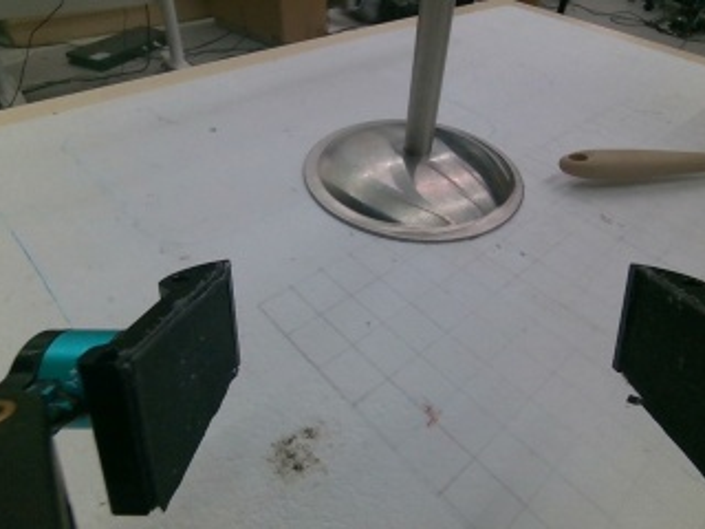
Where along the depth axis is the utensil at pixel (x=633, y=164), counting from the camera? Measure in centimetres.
31.9 centimetres

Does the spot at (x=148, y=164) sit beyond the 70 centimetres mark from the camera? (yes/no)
no

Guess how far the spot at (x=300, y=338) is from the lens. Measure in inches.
8.8 inches

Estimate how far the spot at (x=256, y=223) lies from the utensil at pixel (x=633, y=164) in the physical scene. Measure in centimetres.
25.7 centimetres

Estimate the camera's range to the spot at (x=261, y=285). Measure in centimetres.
24.8 centimetres

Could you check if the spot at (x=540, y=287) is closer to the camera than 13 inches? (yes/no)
yes

